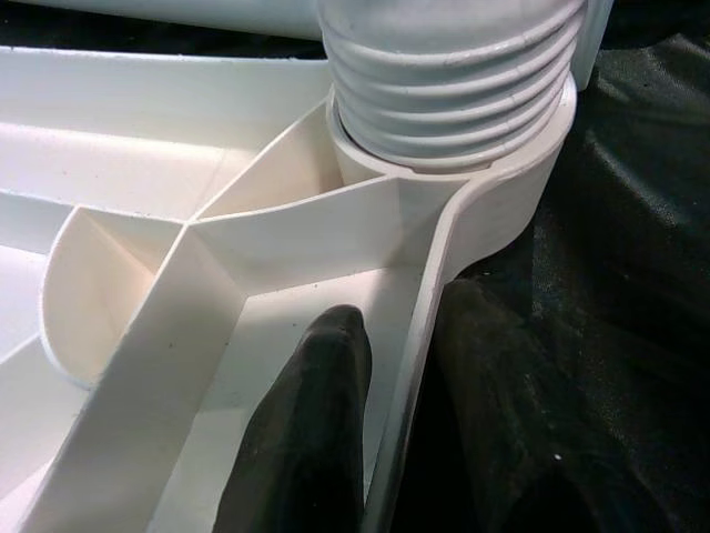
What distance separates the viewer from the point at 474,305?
0.087 metres

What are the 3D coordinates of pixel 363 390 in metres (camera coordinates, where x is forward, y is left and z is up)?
(0.077, -0.001, -0.021)

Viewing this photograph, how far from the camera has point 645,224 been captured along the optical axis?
113mm

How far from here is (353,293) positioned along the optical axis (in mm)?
122

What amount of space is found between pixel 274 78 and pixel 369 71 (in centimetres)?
6.8

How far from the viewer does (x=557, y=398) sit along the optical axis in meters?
0.060

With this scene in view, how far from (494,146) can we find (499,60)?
1.8 centimetres

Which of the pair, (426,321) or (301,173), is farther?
(301,173)

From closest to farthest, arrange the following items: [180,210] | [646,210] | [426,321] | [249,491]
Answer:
[249,491] → [426,321] → [646,210] → [180,210]

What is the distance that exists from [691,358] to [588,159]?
0.191 feet

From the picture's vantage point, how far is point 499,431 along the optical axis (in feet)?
0.194

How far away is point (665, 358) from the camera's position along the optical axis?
0.318 ft

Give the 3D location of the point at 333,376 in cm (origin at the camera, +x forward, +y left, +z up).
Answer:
(6.9, 0.4, -1.7)

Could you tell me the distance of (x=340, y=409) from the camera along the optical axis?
6.5 centimetres

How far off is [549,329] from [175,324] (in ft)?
0.299

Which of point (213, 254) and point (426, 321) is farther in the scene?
point (213, 254)

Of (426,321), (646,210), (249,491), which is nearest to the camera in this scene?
(249,491)

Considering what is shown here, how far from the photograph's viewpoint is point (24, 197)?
12.3 cm

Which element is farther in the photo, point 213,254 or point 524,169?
point 213,254

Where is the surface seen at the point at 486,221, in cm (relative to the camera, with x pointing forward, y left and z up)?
(9.7, -2.7, 0.9)

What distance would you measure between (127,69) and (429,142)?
0.119 metres

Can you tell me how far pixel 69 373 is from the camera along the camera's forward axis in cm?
9.0

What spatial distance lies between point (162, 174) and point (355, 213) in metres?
0.098
